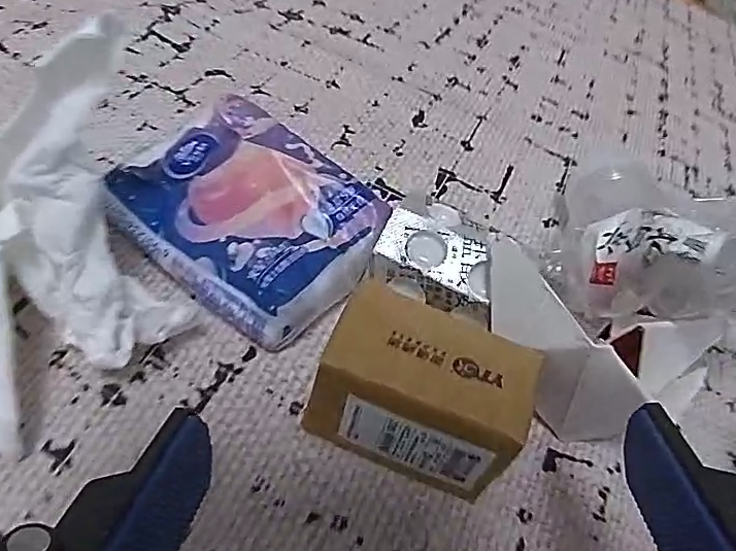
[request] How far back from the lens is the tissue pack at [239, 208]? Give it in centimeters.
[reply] 16.2
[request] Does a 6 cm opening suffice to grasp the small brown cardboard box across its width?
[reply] yes
